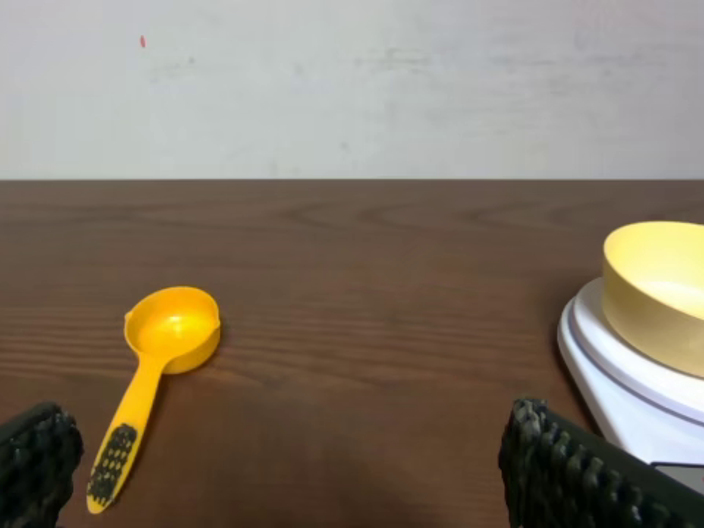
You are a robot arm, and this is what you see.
Seen from the camera, would moving rightward make the gripper's sideways miss of the yellow scoop at (170, 323) worse?
(a) yes
(b) no
(a)
Suppose a hand presses on the camera-view right side of the yellow scoop at (170, 323) and shoves it sideways; will the yellow scoop at (170, 323) go toward the gripper or away from the gripper?
(a) toward the gripper
(b) away from the gripper
(b)
